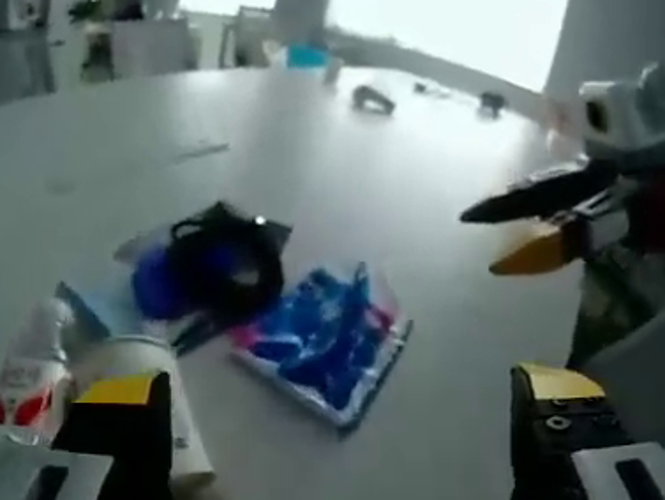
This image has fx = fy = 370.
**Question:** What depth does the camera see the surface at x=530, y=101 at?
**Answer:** 1974 mm.

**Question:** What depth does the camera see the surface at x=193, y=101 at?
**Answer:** 787 mm.

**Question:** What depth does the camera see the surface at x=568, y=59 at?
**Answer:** 1712 mm.

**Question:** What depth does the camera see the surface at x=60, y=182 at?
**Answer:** 410 mm.

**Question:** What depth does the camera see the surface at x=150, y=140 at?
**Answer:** 566 mm.

